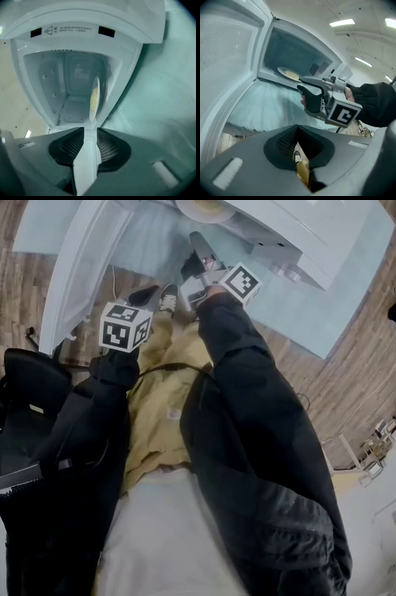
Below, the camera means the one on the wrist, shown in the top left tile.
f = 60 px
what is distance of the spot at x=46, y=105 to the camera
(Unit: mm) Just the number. 137
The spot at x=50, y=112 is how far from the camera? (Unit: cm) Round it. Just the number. 16
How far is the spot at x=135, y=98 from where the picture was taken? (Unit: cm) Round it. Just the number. 11
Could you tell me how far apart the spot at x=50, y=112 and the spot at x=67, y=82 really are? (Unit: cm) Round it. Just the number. 23
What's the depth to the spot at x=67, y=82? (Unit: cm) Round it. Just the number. 33
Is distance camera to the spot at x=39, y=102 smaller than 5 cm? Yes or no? No.
